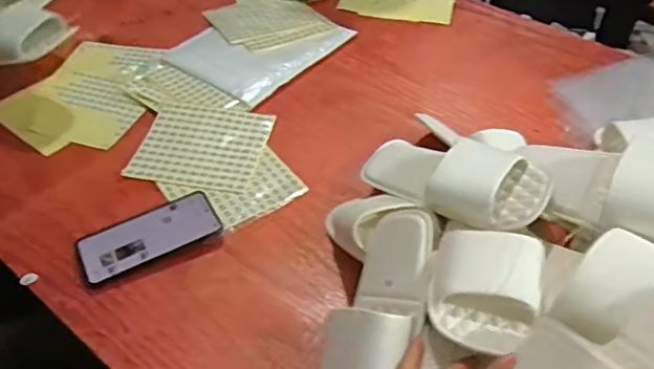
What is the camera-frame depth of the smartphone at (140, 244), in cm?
70.0
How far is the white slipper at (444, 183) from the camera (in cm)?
67.0
